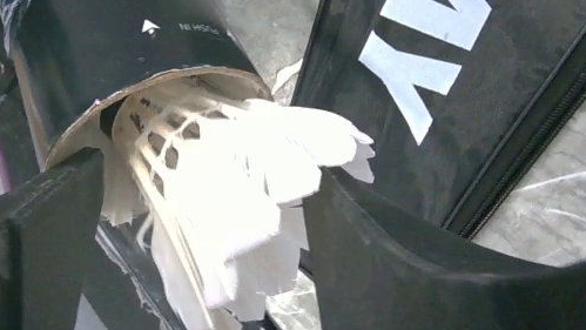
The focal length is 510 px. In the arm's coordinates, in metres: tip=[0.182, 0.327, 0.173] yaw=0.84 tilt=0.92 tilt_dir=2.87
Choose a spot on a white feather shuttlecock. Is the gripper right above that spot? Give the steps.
White feather shuttlecock: at (214, 156)
Where the gripper would land: (198, 159)
Offset right in the image ≈ 0.017 m
Offset up in the image ≈ 0.006 m
Image right, in the arm's axes = (cos(yaw), sin(yaw)) = (cos(0.84), sin(0.84)) = (0.667, 0.745)
Image up, in the arm's axes = (-sin(yaw), cos(yaw)) = (-0.745, 0.667)
Move = offset right × image right + offset up × image up = 0.017 × (0.667, 0.745) + 0.006 × (-0.745, 0.667) = (0.007, 0.017) m
Target = tip + move = (0.182, 0.327) + (0.007, 0.017) = (0.189, 0.344) m
Length of the move = √(0.007² + 0.017²) = 0.018 m
Lined up (within 0.02 m)? 0.018 < 0.02, so yes
